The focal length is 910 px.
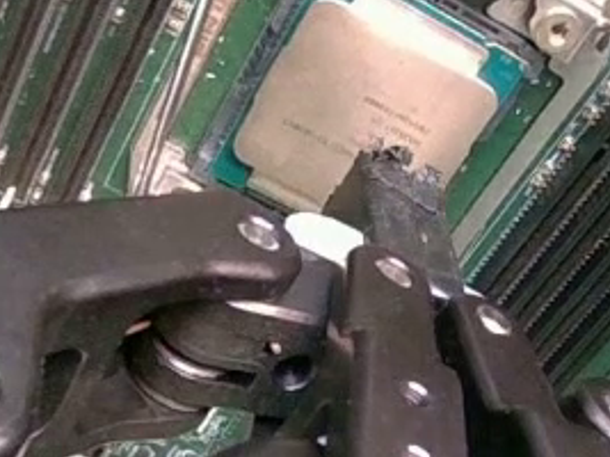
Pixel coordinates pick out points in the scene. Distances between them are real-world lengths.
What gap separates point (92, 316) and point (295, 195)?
104 millimetres

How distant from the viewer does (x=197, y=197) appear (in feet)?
0.374

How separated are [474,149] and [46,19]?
0.297 feet

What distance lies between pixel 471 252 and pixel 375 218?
0.069 m

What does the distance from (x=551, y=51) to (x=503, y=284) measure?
2.28 inches

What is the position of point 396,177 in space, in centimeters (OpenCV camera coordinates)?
(1.6, -0.9, 16.1)

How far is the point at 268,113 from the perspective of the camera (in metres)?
0.181

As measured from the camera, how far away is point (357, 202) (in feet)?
0.498

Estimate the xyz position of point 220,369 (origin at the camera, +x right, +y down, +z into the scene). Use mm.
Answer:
(-10, 17, 111)

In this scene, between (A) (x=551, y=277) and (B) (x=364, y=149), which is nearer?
(B) (x=364, y=149)

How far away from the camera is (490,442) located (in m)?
0.105

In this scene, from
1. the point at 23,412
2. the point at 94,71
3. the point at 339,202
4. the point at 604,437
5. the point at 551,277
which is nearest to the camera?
the point at 23,412

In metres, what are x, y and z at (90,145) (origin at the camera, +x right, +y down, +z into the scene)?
(-0.045, -0.017, 0.192)

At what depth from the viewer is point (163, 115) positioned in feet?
0.620

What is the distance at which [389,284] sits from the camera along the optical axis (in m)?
0.116

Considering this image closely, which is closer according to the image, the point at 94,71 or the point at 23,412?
the point at 23,412

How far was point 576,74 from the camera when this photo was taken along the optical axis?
0.603 ft

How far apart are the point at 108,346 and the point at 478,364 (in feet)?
0.153

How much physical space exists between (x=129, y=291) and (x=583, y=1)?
0.386 feet

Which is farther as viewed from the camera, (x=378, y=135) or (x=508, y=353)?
(x=378, y=135)

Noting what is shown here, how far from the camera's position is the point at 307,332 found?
111mm

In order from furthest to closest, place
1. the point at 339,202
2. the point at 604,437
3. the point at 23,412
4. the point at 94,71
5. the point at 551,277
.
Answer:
the point at 551,277
the point at 94,71
the point at 339,202
the point at 604,437
the point at 23,412

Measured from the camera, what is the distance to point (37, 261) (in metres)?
0.087
